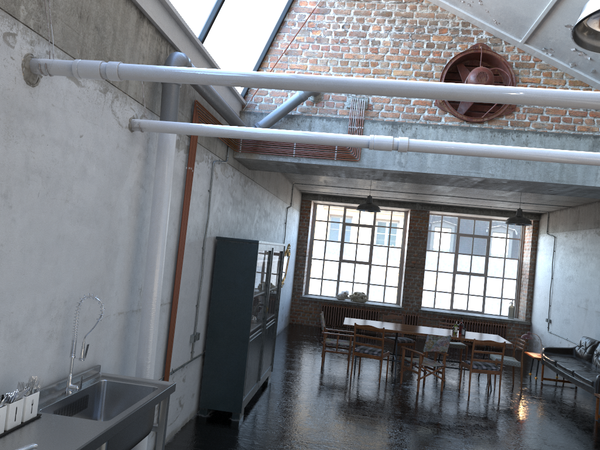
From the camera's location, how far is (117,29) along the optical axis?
149 inches

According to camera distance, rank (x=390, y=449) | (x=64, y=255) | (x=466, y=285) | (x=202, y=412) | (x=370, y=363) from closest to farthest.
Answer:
(x=64, y=255) → (x=390, y=449) → (x=202, y=412) → (x=370, y=363) → (x=466, y=285)

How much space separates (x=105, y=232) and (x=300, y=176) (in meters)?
8.35

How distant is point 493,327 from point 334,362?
615 centimetres

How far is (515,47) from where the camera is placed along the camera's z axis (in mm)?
7033

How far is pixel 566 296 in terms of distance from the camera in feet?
40.3

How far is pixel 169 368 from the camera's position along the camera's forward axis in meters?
5.41

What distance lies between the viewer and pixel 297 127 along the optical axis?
7.21m

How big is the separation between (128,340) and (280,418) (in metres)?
3.09

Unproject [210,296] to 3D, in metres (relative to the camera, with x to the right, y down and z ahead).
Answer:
(-1.18, 0.95, 6.85)

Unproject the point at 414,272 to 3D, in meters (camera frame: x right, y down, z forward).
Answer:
(3.33, 1.37, 15.09)

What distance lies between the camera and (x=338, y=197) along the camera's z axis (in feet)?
50.4

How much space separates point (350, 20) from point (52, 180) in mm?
5376

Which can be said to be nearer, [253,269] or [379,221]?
[253,269]

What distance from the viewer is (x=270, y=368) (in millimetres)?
8754

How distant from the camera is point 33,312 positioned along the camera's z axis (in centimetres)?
311

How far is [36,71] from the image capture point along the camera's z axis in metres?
2.86

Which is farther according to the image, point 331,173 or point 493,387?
point 493,387

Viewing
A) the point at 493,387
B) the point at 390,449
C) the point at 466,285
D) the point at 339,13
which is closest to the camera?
the point at 390,449

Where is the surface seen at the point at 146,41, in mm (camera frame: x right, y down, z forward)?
(-1261, -1512, 4276)

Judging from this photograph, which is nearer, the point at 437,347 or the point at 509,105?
the point at 509,105

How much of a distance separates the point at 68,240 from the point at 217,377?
3.73m

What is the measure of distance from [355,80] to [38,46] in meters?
1.80
